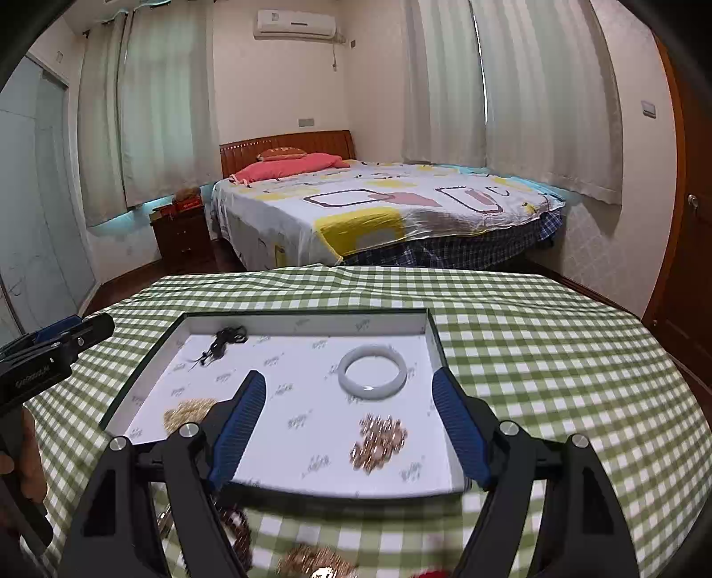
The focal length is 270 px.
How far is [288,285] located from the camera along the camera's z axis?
0.475 meters

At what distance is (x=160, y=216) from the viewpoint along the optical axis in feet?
5.428

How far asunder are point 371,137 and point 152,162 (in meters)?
2.028

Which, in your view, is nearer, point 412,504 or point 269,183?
point 412,504

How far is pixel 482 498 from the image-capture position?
147 mm

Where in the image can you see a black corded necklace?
(224, 340)

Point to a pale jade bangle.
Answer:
(371,393)

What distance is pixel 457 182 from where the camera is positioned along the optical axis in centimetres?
108.0

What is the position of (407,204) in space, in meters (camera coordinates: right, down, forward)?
(0.155, -0.260, 0.661)

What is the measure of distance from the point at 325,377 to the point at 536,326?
0.286m

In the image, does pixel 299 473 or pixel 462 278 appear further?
pixel 462 278

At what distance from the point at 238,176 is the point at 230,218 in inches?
31.02

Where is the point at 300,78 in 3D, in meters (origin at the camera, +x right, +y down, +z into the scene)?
(-0.473, -2.273, 2.003)

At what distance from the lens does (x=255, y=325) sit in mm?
333

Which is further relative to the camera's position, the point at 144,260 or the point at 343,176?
the point at 144,260

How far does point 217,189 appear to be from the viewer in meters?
1.886

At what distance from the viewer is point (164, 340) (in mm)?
293

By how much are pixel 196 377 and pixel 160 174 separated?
2.314 m

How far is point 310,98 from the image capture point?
2.166m
